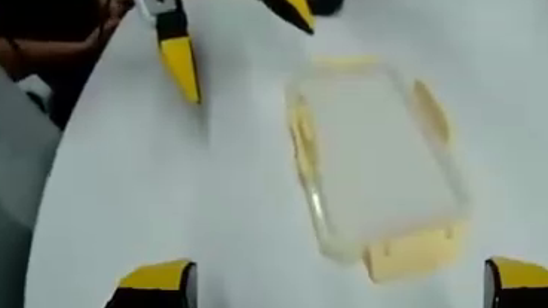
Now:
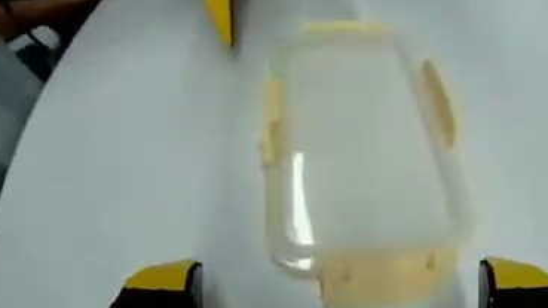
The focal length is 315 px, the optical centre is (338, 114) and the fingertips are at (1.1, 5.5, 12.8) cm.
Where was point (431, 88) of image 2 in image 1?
[424, 103]
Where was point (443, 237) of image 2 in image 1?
[449, 214]
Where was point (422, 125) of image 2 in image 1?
[421, 132]
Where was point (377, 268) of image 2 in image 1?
[409, 243]
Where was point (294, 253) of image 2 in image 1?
[339, 242]
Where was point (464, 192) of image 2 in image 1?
[461, 178]
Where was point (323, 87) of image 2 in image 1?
[334, 110]
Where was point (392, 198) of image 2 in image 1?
[407, 189]
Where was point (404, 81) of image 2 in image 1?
[399, 99]
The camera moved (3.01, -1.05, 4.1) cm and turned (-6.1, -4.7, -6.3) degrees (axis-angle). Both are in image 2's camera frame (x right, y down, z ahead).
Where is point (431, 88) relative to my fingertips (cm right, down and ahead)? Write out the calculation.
In image 1: (424, 103)
Lens distortion: small
Corrected for the turn = (424, 103) rotated by (6.1, 4.7, 6.3) degrees = (456, 80)
Disparity in x = 456 - 431 = 25 px
Pixels from centre = 456 - 338 = 118 px
Depth = (focal length · move right - pixels from centre · move ahead) / disparity = (315 · 3.01 - 118 · 4.1) / 25 = (948.15 - 483.8) / 25 = 464.35 / 25 = 18.6 cm
Right of the camera ≈ 5.7 cm
Down from the camera ≈ -1.6 cm
From the fingertips = (right, down, depth) - fingertips = (5.7, -1.6, 18.6) - (1.1, 5.5, 12.8) = (4.6, -7.1, 5.8) cm
Between the fingers? no
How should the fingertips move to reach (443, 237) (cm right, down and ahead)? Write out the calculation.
In image 1: (449, 214)
Lens distortion: significant, but it mostly cancels in the depth
Corrected for the turn = (449, 214) rotated by (6.1, 4.7, 6.3) degrees = (465, 194)
Disparity in y = 194 - 237 = -43 px
Pixels from centre = 194 - 114 = 80 px
Depth = (focal length · move down - pixels from centre · move ahead) / disparity = (315 · (-1.05) - 80 · 4.1) / (-43) = (-330.75 - 328) / (-43) = -658.75 / (-43) = 15.3 cm
Right of the camera ≈ 5.6 cm
Down from the camera ≈ 6.6 cm
From the fingertips = (right, down, depth) - fingertips = (5.6, 6.6, 15.3) - (1.1, 5.5, 12.8) = (4.5, 1.1, 2.5) cm
Between the fingers? no
